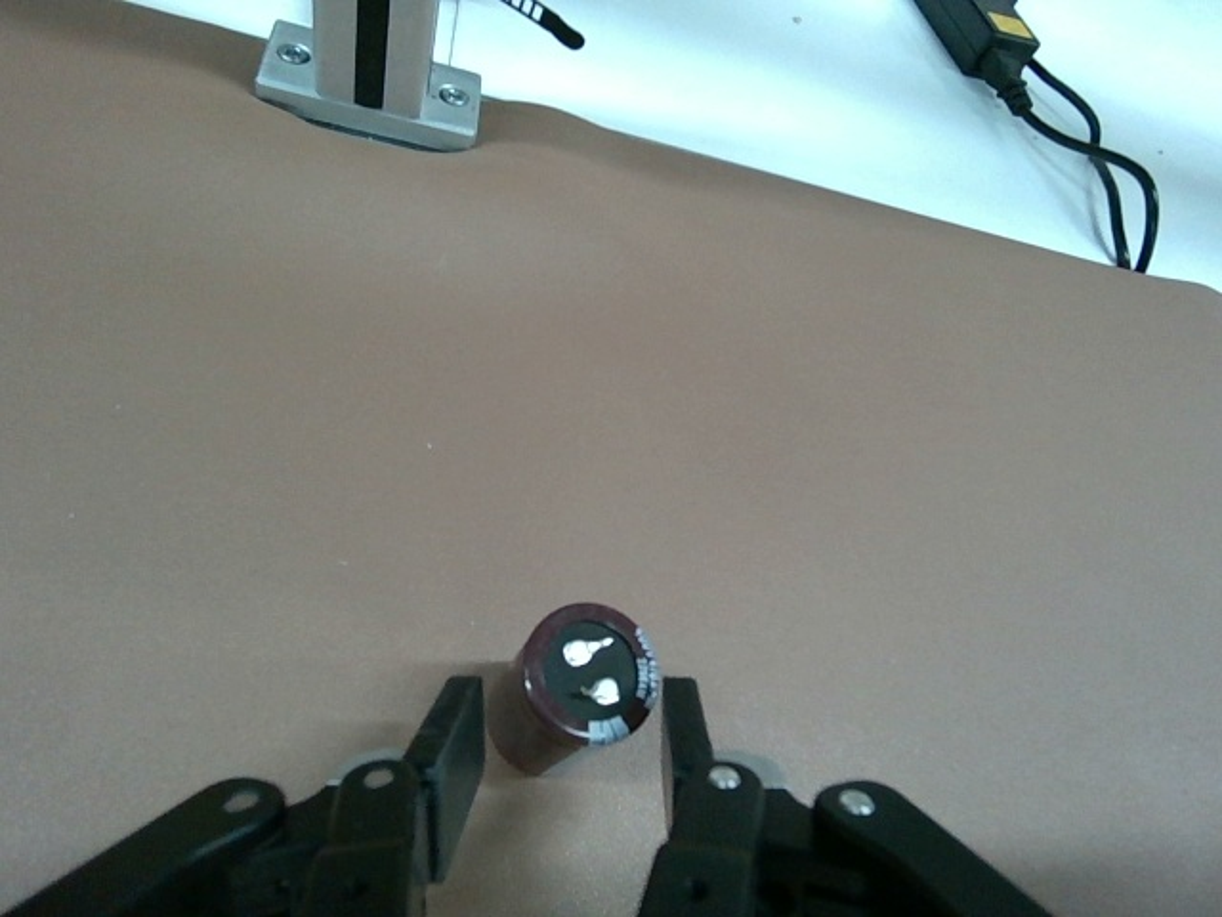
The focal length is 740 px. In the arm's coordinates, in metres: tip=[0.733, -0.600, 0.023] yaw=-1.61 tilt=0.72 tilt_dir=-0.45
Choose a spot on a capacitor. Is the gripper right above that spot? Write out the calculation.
Capacitor: pixel (583, 688)
Spot straight below the gripper: (570, 746)
Error right in the picture ≈ -0.003 m
Error up in the picture ≈ 0.008 m
Picture right, in the arm's axes = (cos(yaw), sin(yaw)) = (cos(-1.61), sin(-1.61)) = (-0.039, -0.999)
Picture up, in the arm's axes = (-sin(yaw), cos(yaw)) = (0.999, -0.039)
Move = error right * picture right + error up * picture up = -0.003 * (-0.039, -0.999) + 0.008 * (0.999, -0.039) = (0.008, 0.003) m
Goal = tip + move = (0.733, -0.600) + (0.008, 0.003) = (0.741, -0.597) m
Length of the move = sqrt(0.008^2 + 0.003^2) = 0.009 m
Lined up (within 0.02 m)? 0.009 < 0.02, so yes
